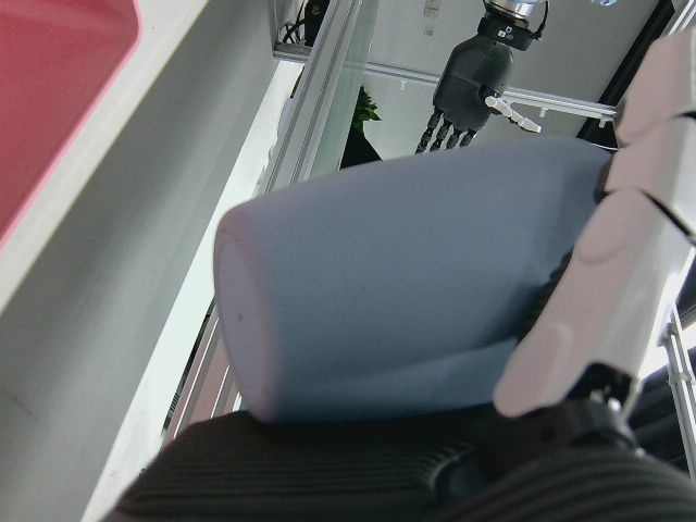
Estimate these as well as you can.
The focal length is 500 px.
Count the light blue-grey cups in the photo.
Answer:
There is one light blue-grey cup.
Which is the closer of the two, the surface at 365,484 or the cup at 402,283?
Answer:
the surface at 365,484
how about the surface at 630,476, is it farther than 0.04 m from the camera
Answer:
yes
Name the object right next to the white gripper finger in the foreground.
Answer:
The blue-grey cup.
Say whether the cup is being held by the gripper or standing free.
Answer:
The cup is being held by the gripper.
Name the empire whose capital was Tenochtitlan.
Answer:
Tenochtitlan was the capital of the Aztec Empire.
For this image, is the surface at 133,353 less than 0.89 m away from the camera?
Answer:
yes
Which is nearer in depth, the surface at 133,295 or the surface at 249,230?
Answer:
the surface at 249,230
